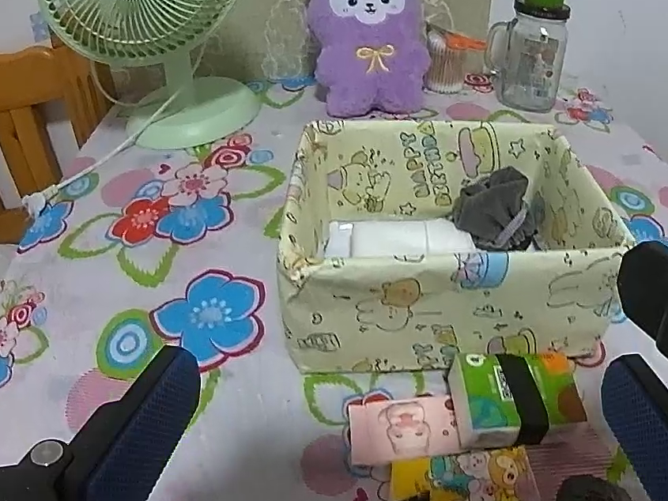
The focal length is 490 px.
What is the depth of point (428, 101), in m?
0.624
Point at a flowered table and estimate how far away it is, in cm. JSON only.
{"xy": [140, 261], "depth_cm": 36.4}
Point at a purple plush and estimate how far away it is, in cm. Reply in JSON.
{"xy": [365, 47], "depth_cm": 54.6}
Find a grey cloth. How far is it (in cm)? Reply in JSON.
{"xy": [496, 205], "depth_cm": 35.2}
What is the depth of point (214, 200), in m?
0.439
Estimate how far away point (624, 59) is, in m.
0.743
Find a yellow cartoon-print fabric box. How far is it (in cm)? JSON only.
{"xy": [432, 316], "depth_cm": 26.1}
